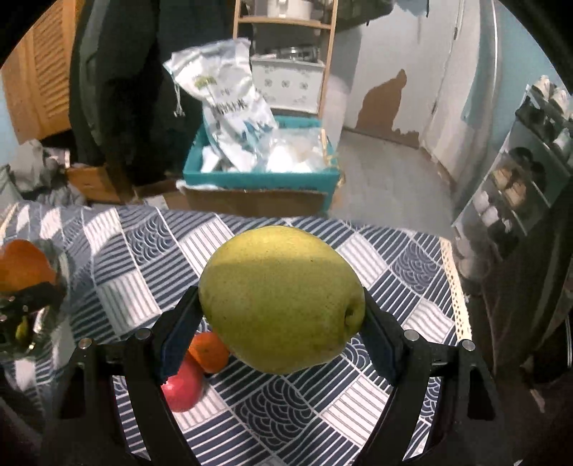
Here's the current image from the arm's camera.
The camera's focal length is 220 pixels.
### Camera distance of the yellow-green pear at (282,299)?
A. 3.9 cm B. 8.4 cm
B

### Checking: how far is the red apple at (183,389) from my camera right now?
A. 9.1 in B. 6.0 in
B

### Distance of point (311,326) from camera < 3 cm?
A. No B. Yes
A

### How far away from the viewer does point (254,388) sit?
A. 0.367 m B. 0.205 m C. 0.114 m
B

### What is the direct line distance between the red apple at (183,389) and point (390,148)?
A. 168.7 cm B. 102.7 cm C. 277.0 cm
A

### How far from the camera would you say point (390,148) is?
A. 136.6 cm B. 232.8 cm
A

